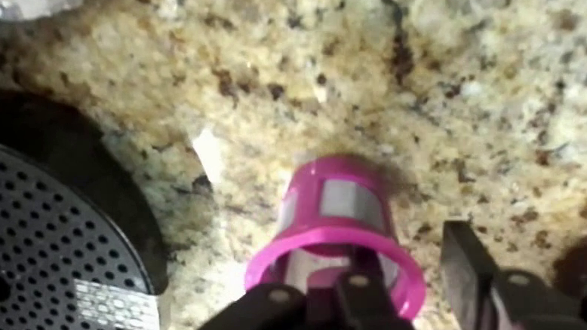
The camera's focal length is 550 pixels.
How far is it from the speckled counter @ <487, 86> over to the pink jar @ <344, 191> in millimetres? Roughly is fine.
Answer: 56
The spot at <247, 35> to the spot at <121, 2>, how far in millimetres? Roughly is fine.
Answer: 41
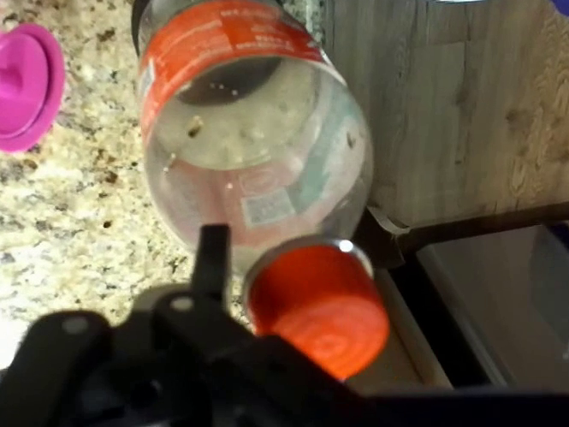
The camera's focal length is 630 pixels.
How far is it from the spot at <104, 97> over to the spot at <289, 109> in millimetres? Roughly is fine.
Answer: 176
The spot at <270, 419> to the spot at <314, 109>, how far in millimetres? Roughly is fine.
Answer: 125
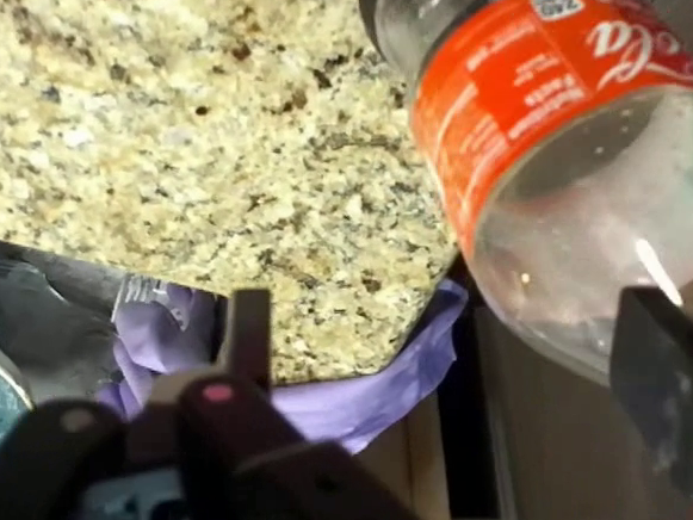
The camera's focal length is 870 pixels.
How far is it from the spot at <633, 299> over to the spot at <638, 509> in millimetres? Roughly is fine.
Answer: 1464
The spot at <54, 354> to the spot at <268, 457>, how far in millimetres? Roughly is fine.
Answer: 661
